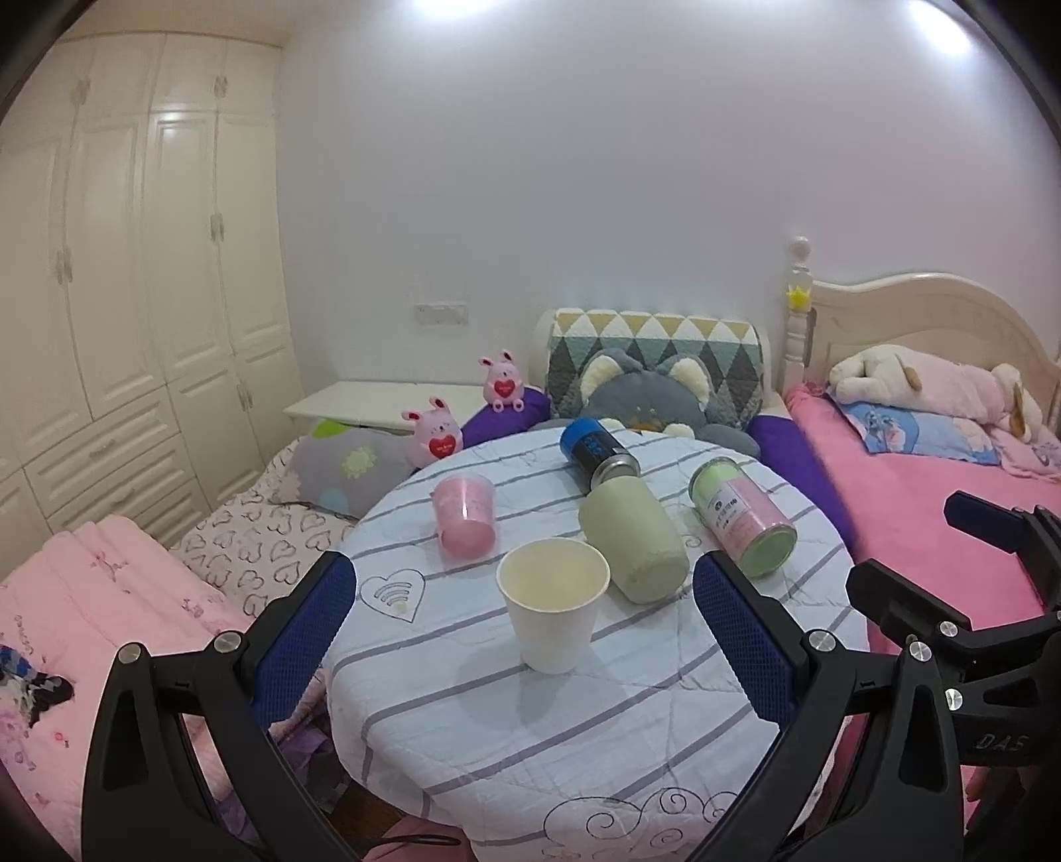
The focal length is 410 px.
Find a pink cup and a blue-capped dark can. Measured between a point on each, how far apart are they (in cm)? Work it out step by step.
Pink cup: pixel (462, 501), depth ≈ 38.8 cm
Blue-capped dark can: pixel (598, 456), depth ≈ 45.8 cm
Gap in the image plane ≈ 14.9 cm
Depth gap = 45.8 − 38.8 = 7.0 cm
Straight-line distance = √(gap in the image plane² + depth gap²) = √(14.9² + 7.0²) = 16.5 cm
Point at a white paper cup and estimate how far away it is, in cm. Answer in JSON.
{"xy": [550, 581], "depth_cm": 28.9}
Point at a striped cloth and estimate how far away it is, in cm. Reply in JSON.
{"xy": [628, 755], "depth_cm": 19.5}
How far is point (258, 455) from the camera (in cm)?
174.7
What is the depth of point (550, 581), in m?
0.289
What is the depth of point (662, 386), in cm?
102.6
